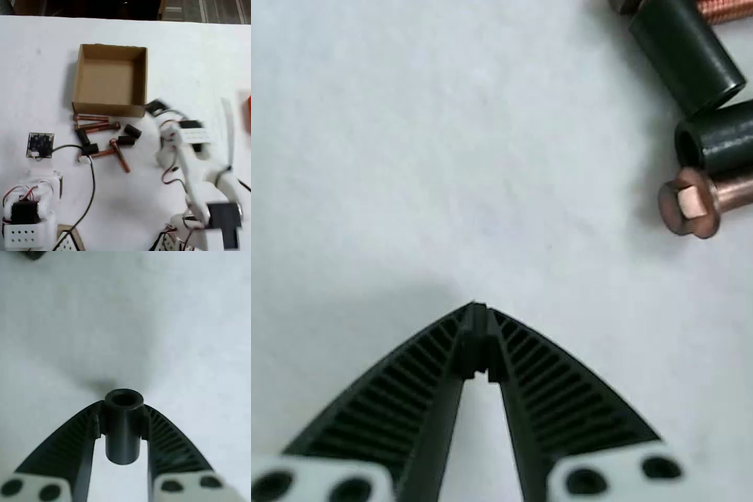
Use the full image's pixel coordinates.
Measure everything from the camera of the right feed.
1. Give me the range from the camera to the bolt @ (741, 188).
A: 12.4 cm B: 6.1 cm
A
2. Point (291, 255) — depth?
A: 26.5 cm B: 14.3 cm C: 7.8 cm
B
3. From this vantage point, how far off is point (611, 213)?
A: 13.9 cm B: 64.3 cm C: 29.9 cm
A
